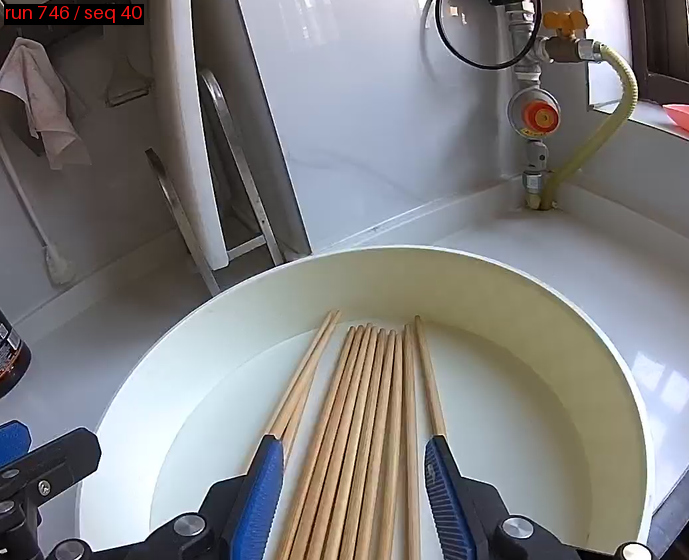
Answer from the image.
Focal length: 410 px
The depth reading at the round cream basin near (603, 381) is 6.8 inches.
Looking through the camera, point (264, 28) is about 11.0 inches away.
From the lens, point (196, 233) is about 13.2 inches away.
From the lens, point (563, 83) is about 14.8 inches away.
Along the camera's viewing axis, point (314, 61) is 12.3 inches out.
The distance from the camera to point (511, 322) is 9.8 inches.
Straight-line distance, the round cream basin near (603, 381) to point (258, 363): 9.2 inches.
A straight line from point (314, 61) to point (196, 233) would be 7.0 inches long.
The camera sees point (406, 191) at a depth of 16.1 inches.
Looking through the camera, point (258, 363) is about 11.7 inches away.
